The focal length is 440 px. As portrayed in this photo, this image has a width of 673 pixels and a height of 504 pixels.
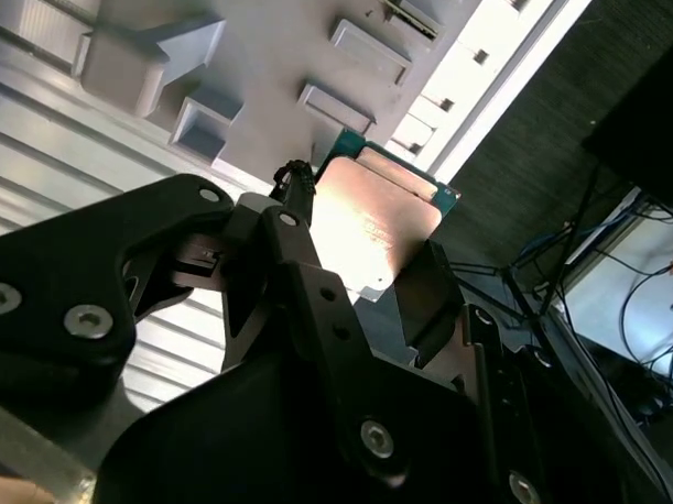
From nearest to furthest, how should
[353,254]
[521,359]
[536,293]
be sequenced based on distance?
1. [521,359]
2. [353,254]
3. [536,293]

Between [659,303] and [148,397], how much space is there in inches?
57.71

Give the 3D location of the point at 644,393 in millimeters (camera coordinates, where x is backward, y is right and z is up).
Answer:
(-1647, 1172, -538)

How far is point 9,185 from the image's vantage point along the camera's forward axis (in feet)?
1.187

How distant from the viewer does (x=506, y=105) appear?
327 millimetres

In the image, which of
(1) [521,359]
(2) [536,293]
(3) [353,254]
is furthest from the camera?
(2) [536,293]

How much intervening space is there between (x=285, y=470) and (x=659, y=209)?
1.371 meters

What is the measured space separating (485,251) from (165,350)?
114.3 cm

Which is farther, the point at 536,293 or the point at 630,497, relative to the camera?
the point at 536,293

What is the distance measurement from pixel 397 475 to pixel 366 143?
0.334 feet

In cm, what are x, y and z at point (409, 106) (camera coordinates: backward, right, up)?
(-32.1, 5.4, 10.7)

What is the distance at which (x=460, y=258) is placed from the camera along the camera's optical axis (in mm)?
1405

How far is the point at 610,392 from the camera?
1.000m

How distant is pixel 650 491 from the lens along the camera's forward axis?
0.085 metres

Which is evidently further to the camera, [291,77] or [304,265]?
[291,77]

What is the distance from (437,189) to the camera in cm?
14.5

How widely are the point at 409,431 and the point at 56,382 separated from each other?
53 millimetres

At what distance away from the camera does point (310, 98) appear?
30.8 centimetres

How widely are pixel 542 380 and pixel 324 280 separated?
2.37 inches

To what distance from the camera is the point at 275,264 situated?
0.314 ft

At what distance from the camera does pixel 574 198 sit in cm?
129.0

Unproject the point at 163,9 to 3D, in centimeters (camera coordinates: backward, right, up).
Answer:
(-28.8, -11.6, 16.2)

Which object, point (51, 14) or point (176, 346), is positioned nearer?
point (51, 14)
